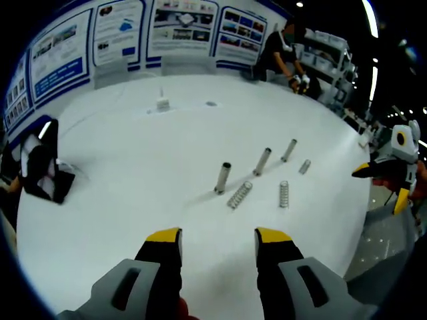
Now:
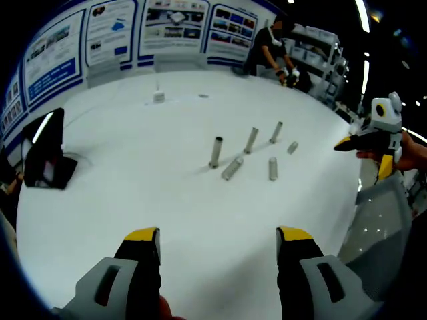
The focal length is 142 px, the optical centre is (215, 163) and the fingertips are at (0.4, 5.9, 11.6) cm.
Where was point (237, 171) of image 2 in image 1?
[246, 197]
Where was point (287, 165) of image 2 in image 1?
[299, 188]
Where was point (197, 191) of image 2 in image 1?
[200, 222]
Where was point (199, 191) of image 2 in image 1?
[203, 222]
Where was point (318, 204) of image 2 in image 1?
[329, 231]
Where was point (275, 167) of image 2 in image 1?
[286, 192]
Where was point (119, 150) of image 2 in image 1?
[117, 166]
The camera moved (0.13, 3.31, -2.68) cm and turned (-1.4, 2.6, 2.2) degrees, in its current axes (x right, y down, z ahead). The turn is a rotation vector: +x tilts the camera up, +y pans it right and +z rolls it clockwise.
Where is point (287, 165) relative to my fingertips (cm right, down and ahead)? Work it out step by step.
Match in image 1: (299, 188)
Lens distortion: too large to triangulate
Depth by eye ≈ 27.9 cm
Right of the camera ≈ 15.4 cm
Down from the camera ≈ 0.5 cm
From the fingertips = (right, down, depth) − fingertips = (15.4, 0.5, 27.9) − (0.4, 5.9, 11.6) = (15.0, -5.4, 16.3) cm
Is that point where the fingertips would close? no
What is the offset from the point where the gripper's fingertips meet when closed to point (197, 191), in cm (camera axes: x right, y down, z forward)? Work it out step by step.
Match in image 1: (200, 222)
Lens distortion: too large to triangulate
Depth by eye ≈ 20.4 cm
Right of the camera ≈ -2.7 cm
Down from the camera ≈ 4.2 cm
From the fingertips = (right, down, depth) − fingertips = (-2.7, 4.2, 20.4) − (0.4, 5.9, 11.6) = (-3.1, -1.7, 8.8) cm
Is that point where the fingertips would close? no
